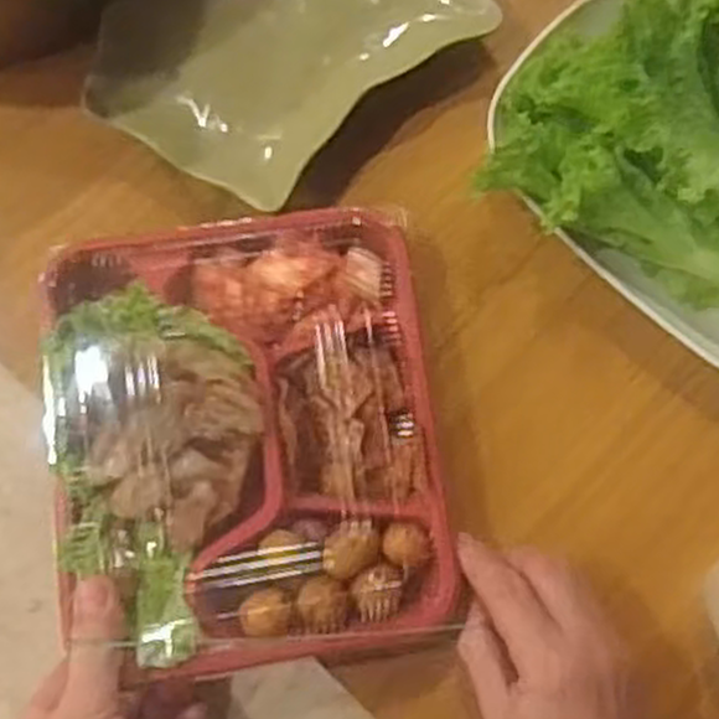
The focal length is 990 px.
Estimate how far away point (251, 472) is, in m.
0.477
